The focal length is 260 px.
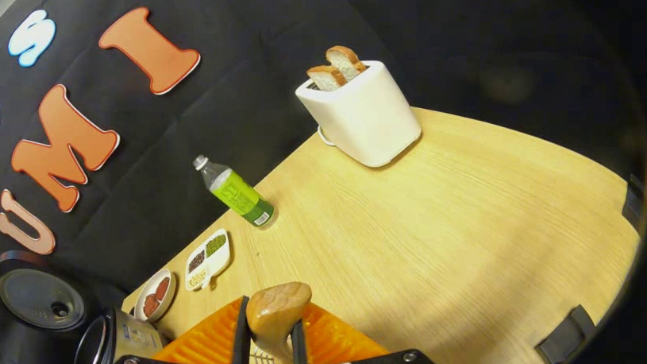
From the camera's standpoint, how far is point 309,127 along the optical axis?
72.2 cm

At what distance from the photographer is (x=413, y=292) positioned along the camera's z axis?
8.84 inches

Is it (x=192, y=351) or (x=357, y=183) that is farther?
(x=357, y=183)

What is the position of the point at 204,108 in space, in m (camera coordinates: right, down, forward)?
(-0.303, -0.224, 0.584)

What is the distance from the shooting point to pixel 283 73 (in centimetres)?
62.9

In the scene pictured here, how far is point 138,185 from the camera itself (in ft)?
1.91

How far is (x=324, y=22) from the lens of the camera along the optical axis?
605mm

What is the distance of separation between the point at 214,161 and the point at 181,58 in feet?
1.13

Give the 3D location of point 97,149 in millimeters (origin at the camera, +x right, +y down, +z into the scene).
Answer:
(-611, -110, 482)

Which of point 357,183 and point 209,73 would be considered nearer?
point 357,183

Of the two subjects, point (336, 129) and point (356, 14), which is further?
point (356, 14)

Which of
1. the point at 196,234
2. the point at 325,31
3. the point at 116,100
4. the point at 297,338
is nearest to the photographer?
the point at 297,338

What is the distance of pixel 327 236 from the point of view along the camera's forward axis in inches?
14.96

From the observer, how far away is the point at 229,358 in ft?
0.24

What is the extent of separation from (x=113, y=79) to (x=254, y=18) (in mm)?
422

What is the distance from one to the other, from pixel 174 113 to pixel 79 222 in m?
0.54

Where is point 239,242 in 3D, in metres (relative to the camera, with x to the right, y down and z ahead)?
(-0.185, 0.156, 0.529)

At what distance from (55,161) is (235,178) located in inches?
23.91

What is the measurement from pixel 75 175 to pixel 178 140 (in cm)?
36.5

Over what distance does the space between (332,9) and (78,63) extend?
75.3 centimetres

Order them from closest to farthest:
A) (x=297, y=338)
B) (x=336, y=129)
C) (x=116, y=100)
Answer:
(x=297, y=338) < (x=336, y=129) < (x=116, y=100)

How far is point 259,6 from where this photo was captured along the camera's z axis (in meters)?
0.52

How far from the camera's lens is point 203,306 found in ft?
1.35
